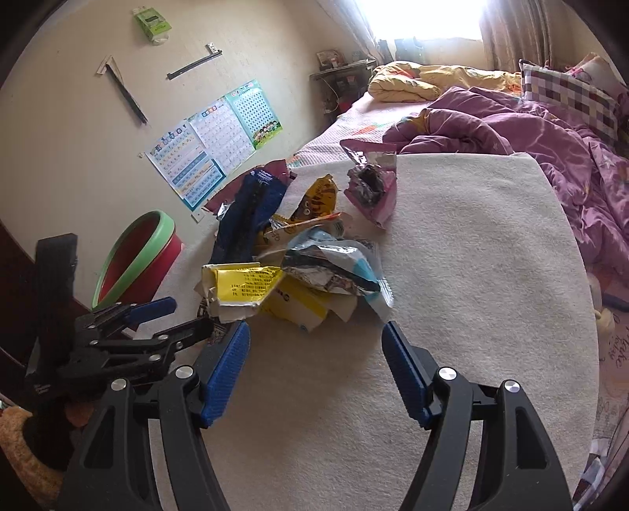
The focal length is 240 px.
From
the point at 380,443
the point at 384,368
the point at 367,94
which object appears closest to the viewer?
the point at 380,443

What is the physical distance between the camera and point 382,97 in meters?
1.336

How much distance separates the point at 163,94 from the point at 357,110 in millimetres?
1374

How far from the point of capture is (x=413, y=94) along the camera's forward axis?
1.221 m

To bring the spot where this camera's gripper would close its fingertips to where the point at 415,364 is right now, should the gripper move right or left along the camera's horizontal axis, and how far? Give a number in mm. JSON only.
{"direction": "right", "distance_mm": 36}

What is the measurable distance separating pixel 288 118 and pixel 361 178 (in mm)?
2339

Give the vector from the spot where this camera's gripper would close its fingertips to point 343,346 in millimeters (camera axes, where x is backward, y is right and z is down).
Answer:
(-49, 21, 26)

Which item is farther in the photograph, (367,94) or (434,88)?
(367,94)

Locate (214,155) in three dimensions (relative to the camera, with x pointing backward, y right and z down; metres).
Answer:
(-1.591, -0.764, -0.838)

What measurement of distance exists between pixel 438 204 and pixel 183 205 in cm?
169.8

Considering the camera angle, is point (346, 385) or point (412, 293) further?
point (412, 293)

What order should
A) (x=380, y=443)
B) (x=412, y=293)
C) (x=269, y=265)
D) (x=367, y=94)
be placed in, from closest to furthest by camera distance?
(x=380, y=443) → (x=412, y=293) → (x=269, y=265) → (x=367, y=94)

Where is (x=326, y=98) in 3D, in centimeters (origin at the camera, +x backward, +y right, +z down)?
(-237.3, 14.5, -197.7)

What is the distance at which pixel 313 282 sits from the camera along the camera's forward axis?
17.2 cm

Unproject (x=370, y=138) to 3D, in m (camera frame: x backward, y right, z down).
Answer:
(-1.077, 0.281, -0.635)

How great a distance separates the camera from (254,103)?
1.720 metres

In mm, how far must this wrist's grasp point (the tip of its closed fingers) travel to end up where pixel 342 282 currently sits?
47

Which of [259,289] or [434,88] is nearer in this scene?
[259,289]

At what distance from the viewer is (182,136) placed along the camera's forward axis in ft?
4.379

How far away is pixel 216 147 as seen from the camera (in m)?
1.589

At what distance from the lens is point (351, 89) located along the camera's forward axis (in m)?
2.263

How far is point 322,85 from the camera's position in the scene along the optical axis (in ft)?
7.417

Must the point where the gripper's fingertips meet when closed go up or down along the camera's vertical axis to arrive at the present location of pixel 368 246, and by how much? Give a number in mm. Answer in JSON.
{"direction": "up", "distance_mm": 51}

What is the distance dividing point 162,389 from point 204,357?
0.079 feet

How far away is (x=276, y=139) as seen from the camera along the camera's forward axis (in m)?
2.039

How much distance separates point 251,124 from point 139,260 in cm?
191.0

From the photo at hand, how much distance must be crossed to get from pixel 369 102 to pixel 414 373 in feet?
6.250
